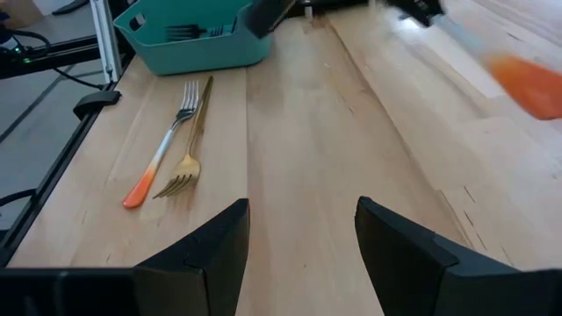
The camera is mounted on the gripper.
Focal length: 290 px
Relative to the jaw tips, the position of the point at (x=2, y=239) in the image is lower.
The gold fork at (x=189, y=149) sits 20.1 centimetres from the gripper's fingertips.
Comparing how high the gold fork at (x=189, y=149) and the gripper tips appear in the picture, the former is higher.
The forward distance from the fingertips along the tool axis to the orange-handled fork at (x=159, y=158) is 16.8 centimetres.
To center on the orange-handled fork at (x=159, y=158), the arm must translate left.
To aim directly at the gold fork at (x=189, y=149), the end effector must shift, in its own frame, down.
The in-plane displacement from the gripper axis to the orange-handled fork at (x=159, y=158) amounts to 12.9 centimetres left and 4.2 centimetres down.
